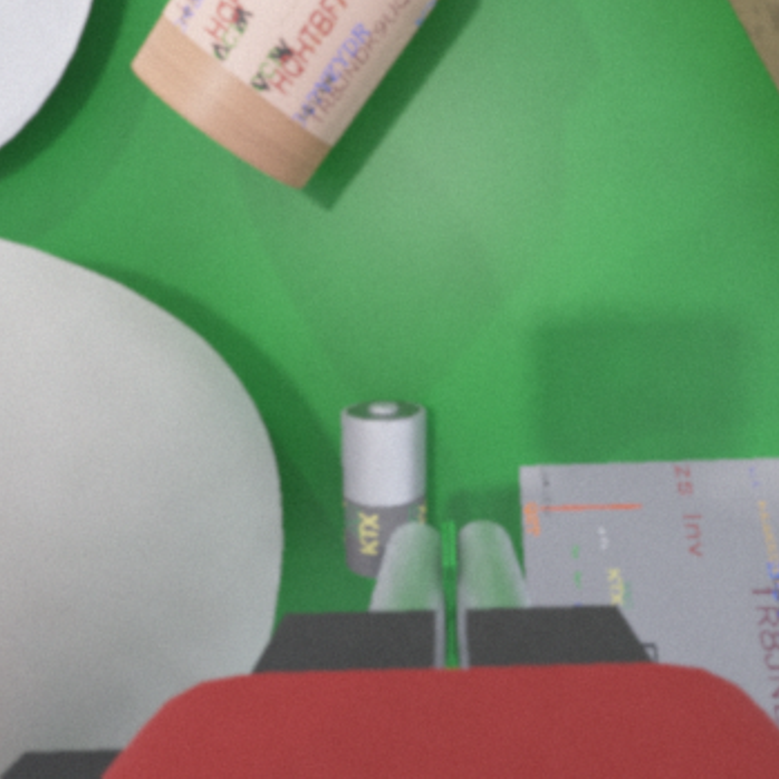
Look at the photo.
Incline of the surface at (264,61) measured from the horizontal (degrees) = 24
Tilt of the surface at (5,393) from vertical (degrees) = 3
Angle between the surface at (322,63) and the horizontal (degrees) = 49
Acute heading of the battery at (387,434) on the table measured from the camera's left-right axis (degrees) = 89
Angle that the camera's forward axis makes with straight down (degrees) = 17
